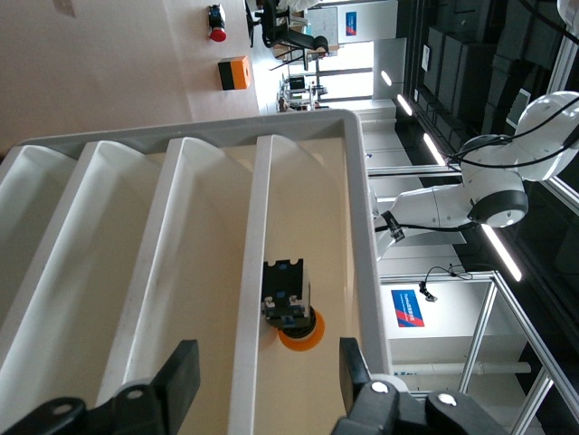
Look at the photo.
[request] Find the real distance, not the image one, between the button near x=289, y=307 and the spot at pixel x=431, y=394. Reply in plain English.
[reply] The distance of the button near x=289, y=307 from the spot at pixel x=431, y=394 is about 13 cm.
[request] How far does the camera sit from the button near x=289, y=307? Reply in plain English.
[reply] From the viewpoint of this photo, the button near x=289, y=307 is 22 cm away.
[request] Guess how far the spot at pixel x=313, y=391 is from the lens. Reply in plain English.
[reply] Along the camera's viewing axis, the spot at pixel x=313, y=391 is 24 cm out.
[request] Estimate the camera's range to the spot at pixel x=67, y=215. Reply in plain English.
[reply] The spot at pixel x=67, y=215 sits 24 cm from the camera.
[request] Check: the spot at pixel x=147, y=193 nearer than 74 cm to camera? Return a boolean.
[reply] true
